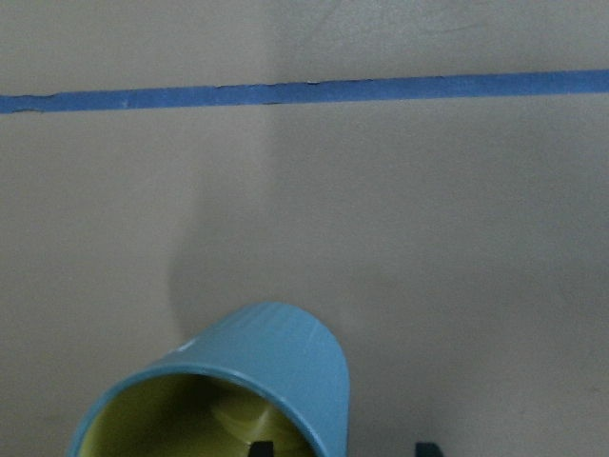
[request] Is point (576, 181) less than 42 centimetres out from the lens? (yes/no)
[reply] Yes
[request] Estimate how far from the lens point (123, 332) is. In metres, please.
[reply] About 0.233 metres
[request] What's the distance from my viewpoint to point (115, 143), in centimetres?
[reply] About 22.9 centimetres
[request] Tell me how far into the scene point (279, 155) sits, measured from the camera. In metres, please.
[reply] About 0.215 metres
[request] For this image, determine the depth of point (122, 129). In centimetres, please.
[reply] About 22.8 centimetres
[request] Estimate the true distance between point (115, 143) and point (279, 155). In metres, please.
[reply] About 0.088 metres
